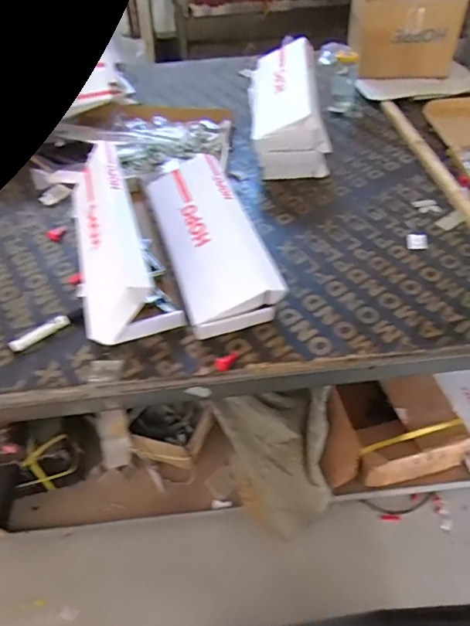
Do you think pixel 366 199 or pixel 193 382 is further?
pixel 366 199

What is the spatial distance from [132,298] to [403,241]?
0.548 m

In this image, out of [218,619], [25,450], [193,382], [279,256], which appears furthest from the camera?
[218,619]

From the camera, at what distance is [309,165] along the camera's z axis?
3.294 ft

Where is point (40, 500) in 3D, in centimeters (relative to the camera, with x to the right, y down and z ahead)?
(-52.6, 50.7, 122.4)

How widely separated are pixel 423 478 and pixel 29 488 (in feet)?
3.480

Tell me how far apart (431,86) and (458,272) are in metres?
0.774

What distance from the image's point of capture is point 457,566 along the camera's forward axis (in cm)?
128.7

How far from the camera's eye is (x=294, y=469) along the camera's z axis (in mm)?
1194

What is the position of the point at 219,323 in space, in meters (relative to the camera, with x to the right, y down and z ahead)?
(-0.024, 0.017, 0.731)

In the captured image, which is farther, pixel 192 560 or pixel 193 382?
pixel 192 560

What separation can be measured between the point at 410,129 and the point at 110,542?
1.412 m

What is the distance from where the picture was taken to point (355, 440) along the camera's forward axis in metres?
1.199

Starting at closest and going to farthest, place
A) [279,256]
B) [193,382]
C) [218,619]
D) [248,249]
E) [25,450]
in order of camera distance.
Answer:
[193,382] < [248,249] < [279,256] < [25,450] < [218,619]

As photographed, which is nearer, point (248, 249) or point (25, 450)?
point (248, 249)

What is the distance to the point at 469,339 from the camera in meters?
0.732

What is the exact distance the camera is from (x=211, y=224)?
0.822m

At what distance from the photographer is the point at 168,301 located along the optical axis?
778 millimetres

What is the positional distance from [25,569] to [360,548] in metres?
0.965

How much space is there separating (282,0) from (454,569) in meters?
2.569

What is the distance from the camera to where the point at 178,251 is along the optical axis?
0.821 metres

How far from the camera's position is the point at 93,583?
1.274 metres

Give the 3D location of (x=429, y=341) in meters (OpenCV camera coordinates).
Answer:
(0.314, 0.046, 0.730)
